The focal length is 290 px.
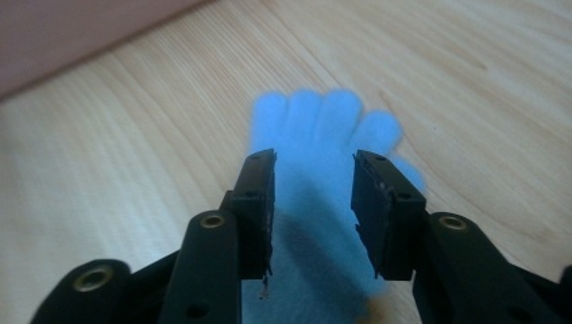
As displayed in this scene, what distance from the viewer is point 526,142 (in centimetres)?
14.1

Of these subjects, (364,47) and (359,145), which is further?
(364,47)

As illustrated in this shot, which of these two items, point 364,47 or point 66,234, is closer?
point 66,234

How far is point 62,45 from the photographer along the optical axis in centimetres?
17.1

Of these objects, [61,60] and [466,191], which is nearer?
[466,191]

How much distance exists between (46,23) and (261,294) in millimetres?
181

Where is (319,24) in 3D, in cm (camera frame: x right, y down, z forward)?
(2.2, -8.8, 18.9)

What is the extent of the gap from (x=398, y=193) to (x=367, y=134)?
77 millimetres

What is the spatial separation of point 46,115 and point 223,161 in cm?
11.3

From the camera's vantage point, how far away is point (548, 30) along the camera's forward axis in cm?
17.4

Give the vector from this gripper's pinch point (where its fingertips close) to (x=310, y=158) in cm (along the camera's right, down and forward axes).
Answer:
(0.3, -0.8, 2.2)

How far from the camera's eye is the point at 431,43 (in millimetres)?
175

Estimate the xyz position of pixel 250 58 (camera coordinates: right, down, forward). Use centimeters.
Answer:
(-2.2, -6.3, 17.9)

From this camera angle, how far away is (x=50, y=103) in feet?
0.568

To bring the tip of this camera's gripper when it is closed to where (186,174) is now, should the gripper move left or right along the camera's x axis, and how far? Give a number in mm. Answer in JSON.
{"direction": "left", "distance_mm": 58}

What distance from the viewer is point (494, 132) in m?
0.145

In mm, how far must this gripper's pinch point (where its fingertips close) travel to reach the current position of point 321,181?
14

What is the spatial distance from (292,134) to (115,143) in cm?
9.5

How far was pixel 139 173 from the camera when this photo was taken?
14.7 centimetres

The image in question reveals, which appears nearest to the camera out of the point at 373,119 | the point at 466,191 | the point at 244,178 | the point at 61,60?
the point at 244,178

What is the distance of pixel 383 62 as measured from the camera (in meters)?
0.170

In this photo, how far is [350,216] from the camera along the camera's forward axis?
0.349 ft

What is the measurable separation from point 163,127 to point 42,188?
6.6cm

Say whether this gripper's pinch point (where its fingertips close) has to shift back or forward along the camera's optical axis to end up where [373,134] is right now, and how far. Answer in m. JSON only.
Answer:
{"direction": "forward", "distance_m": 0.033}

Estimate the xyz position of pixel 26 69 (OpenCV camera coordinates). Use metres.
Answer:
(-0.151, -0.054, 0.170)

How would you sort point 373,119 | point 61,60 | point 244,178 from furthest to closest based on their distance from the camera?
point 61,60, point 373,119, point 244,178

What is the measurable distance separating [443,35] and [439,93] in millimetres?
47
